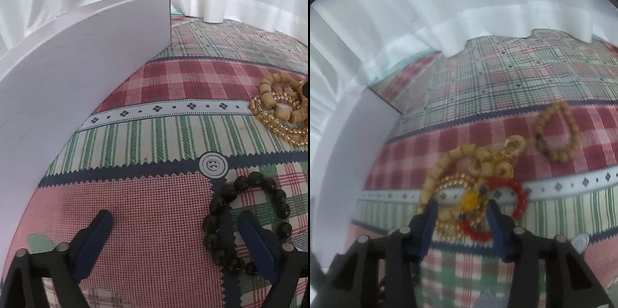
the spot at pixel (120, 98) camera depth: 17.6 centimetres
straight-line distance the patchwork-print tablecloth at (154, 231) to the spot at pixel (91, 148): 9.1 centimetres
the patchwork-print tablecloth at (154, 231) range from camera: 10.6 centimetres
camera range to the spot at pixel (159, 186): 12.2 centimetres
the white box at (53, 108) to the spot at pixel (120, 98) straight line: 7.5 centimetres
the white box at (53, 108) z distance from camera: 12.7 centimetres
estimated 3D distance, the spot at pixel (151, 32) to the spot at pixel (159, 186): 19.7 centimetres
